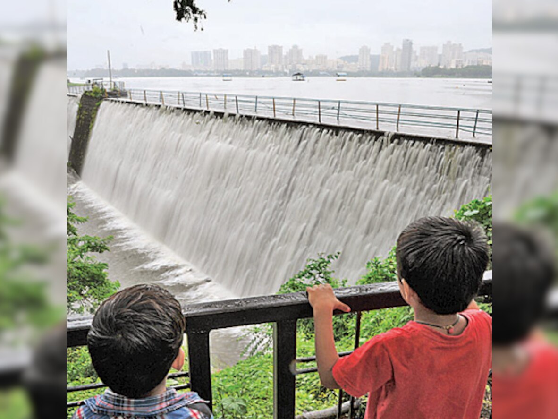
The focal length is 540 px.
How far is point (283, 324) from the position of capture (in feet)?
3.73

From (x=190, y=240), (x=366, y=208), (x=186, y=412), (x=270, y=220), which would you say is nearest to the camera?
(x=186, y=412)

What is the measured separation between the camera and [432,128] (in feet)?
37.5

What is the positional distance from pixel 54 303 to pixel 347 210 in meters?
8.40

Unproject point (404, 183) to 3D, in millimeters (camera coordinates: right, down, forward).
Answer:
(1780, -374, 7699)

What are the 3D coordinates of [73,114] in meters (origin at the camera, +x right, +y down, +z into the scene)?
(-8.33, -3.87, 22.13)

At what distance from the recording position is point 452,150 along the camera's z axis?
7234 millimetres

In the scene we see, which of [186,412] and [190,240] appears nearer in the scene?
[186,412]

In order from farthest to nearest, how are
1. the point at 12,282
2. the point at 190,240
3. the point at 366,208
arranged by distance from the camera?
the point at 190,240 → the point at 366,208 → the point at 12,282

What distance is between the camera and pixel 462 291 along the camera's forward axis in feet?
3.32

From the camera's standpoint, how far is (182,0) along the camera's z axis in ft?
11.8

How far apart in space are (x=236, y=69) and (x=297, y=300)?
75.6ft

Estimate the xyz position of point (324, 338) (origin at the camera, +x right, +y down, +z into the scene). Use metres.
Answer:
(0.09, 0.26, 1.11)

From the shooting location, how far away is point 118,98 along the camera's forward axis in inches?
831

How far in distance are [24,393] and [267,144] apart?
10.4 metres

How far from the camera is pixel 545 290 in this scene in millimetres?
254

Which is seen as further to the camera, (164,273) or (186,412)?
(164,273)

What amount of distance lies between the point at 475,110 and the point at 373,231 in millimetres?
2191

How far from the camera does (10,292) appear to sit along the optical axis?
0.89 ft

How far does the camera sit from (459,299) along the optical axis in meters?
1.02

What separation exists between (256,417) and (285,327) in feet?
9.86

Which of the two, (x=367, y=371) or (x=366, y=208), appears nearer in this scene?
(x=367, y=371)

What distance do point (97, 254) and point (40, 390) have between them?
12837 mm
